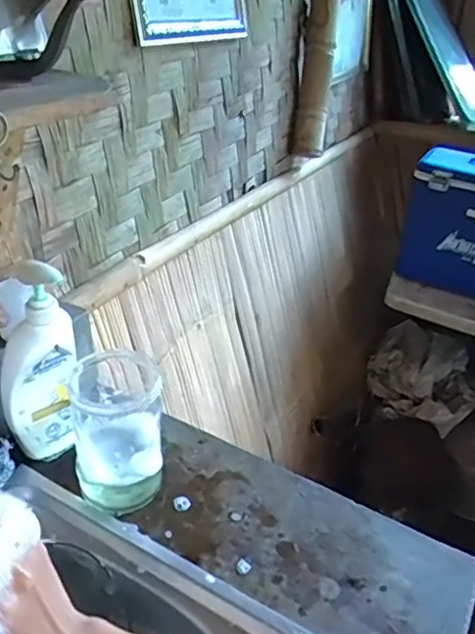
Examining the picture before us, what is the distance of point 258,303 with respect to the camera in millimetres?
1335

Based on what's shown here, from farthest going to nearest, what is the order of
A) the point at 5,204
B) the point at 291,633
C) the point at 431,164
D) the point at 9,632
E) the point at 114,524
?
the point at 431,164 > the point at 5,204 > the point at 114,524 > the point at 291,633 > the point at 9,632

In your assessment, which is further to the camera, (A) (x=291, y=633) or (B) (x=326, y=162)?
(B) (x=326, y=162)

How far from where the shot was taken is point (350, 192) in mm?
1847

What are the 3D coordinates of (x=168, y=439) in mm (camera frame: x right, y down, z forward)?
(-88, 154, 741)

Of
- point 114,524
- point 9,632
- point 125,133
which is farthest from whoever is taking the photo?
point 125,133

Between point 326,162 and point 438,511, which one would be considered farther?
point 438,511

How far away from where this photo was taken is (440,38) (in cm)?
189.7

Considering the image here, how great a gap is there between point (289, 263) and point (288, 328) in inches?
6.55

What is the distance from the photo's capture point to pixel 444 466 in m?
1.756

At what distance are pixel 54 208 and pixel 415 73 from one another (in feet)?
4.965

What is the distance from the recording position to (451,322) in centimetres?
155.7

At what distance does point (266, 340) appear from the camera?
1.366 meters

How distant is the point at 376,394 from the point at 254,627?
1397 mm

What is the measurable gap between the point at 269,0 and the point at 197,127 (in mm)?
421

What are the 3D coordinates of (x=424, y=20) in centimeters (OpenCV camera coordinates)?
(61.9, -98.2, 186.4)

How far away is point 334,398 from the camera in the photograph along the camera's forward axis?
1.663 metres

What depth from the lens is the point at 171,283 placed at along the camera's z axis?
3.467 ft

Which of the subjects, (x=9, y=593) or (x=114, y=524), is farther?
(x=114, y=524)

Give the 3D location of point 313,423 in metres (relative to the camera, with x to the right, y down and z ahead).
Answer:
(0.199, 0.277, 1.555)

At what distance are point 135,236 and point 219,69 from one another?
420mm

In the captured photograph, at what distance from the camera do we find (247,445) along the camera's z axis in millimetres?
1279

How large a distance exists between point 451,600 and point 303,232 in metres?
1.075
